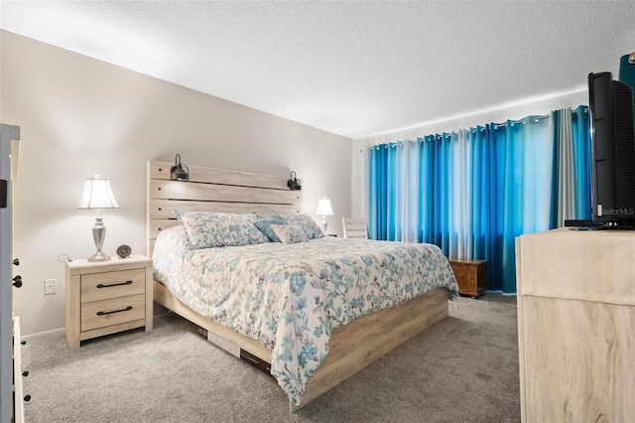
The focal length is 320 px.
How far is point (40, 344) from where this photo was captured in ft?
8.00

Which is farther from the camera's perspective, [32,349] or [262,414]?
[32,349]

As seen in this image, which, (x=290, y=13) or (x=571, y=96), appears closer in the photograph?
(x=290, y=13)

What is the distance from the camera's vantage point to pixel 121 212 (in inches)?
119

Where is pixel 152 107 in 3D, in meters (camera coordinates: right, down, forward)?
(-1.68, -1.05, 3.25)

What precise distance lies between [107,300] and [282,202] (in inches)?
93.0

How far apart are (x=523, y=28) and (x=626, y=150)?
190 cm

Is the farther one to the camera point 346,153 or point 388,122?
point 346,153

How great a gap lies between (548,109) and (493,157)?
0.78 m

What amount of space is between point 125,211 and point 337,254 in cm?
215

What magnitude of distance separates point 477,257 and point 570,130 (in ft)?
6.01

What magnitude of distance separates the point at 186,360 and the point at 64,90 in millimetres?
2462

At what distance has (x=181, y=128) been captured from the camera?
347 centimetres

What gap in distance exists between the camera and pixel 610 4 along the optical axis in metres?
2.14

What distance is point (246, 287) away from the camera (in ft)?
6.43

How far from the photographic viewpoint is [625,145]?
40.5 inches

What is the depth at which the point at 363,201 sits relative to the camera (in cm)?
573

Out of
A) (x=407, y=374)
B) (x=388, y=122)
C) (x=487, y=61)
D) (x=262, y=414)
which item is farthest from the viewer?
(x=388, y=122)

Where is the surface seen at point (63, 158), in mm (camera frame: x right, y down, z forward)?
(-2161, -451, 2713)

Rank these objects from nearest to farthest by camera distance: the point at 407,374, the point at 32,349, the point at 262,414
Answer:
1. the point at 262,414
2. the point at 407,374
3. the point at 32,349

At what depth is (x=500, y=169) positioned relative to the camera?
4.16 metres

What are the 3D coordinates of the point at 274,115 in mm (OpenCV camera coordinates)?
(-600, -1331, 4441)

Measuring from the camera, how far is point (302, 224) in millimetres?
3707
